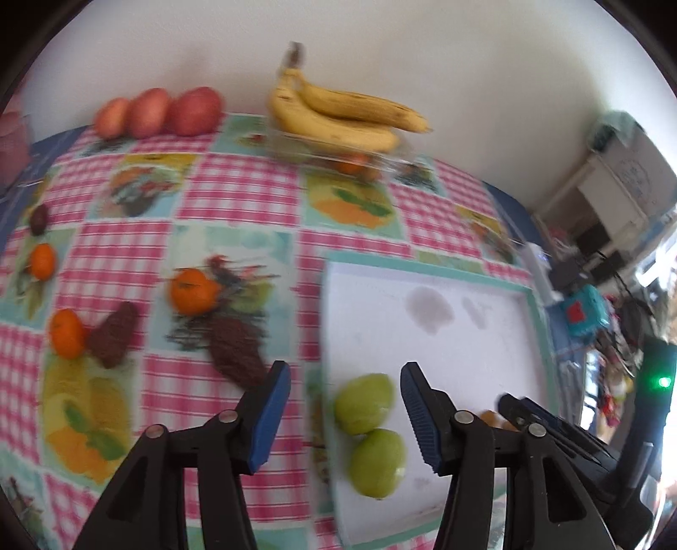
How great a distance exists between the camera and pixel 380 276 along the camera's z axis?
0.239m

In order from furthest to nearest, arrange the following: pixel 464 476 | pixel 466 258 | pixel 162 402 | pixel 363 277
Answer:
pixel 466 258, pixel 363 277, pixel 162 402, pixel 464 476

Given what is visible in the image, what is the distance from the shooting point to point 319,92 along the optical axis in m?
0.231

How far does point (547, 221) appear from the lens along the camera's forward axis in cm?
53.3

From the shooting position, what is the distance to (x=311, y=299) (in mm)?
215

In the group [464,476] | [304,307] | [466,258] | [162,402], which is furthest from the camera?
[466,258]

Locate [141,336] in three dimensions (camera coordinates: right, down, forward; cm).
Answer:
(-15.3, 2.9, 15.3)

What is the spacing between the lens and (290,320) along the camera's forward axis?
0.659 ft

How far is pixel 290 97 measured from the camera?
0.212 meters

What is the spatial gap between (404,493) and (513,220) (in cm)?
52.5

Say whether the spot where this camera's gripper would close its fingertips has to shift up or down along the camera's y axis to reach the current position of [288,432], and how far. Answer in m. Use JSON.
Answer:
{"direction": "down", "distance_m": 0.059}

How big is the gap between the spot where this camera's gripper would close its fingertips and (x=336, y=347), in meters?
0.069

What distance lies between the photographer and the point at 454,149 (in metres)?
0.414

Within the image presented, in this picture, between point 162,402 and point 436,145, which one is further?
point 436,145

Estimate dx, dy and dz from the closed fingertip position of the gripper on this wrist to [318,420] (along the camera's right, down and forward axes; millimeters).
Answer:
(-17, 54, 42)

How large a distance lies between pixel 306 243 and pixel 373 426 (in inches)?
6.47

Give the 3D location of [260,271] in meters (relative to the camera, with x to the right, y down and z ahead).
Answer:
(-0.069, -0.022, 0.209)

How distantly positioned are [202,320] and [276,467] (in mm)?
121

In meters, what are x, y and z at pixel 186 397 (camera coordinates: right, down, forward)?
(-0.109, 0.070, 0.148)

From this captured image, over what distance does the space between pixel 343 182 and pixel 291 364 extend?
0.221 m

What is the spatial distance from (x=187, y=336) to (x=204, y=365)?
0.084 ft

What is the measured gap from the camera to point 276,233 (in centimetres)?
22.7

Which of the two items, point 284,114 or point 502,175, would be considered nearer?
point 284,114

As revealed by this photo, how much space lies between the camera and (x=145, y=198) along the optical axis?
195 millimetres

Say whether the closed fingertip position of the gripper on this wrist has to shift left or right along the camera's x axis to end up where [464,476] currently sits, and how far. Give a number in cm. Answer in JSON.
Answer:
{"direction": "right", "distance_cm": 3.2}

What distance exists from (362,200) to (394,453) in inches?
10.07
